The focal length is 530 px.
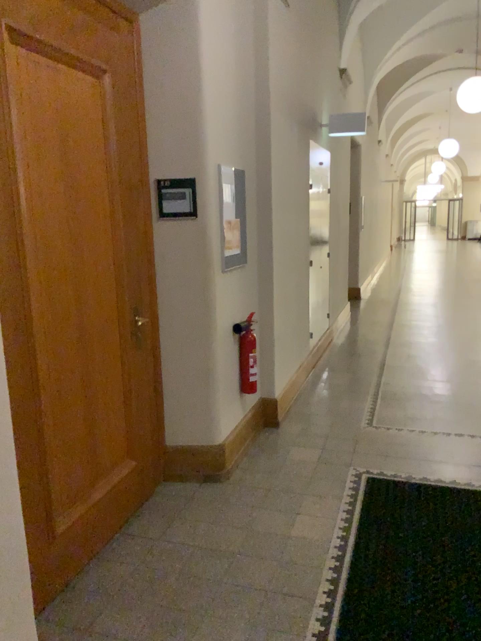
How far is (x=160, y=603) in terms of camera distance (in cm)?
211

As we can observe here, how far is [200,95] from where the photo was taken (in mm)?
2777

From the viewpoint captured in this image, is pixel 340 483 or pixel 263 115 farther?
pixel 263 115

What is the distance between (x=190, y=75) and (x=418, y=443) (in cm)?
266

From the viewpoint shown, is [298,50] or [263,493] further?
[298,50]

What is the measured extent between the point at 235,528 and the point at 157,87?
2.26 meters

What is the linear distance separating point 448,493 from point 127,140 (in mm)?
2505

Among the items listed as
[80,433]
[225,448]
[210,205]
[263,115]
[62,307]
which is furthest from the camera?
[263,115]

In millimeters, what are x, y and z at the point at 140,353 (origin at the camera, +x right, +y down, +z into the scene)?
(-523, 209, 2797)

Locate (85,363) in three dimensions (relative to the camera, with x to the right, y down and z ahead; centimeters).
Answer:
(-68, 22, 235)

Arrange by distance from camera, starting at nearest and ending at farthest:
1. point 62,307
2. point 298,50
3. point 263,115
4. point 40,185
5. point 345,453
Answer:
point 40,185 → point 62,307 → point 345,453 → point 263,115 → point 298,50

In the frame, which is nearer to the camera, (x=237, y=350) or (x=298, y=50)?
(x=237, y=350)

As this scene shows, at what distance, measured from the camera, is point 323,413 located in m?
4.13

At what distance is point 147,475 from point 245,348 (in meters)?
0.98

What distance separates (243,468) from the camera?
326 cm

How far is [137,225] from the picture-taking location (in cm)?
277

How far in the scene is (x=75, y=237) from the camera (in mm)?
2254

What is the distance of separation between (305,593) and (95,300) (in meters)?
1.53

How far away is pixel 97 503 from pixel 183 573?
1.68 feet

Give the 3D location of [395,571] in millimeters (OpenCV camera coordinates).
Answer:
(668, 1101, 2266)

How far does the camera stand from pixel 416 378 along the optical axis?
16.0 feet

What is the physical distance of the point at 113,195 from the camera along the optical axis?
255 centimetres

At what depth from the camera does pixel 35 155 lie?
1978mm
